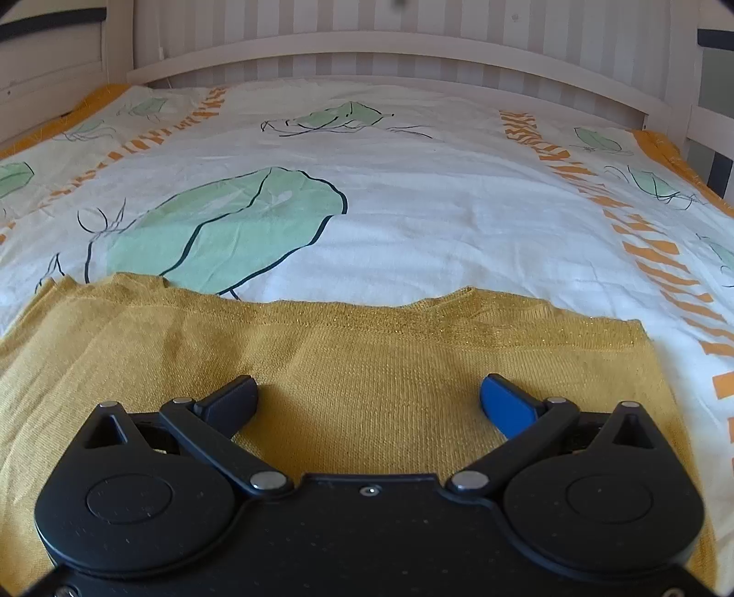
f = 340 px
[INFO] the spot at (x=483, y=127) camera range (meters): 0.642
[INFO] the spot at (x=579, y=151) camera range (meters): 0.547
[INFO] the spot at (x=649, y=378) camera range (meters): 0.130
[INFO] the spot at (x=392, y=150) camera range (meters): 0.428
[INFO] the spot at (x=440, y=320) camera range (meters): 0.166
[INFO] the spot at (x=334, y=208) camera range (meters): 0.282
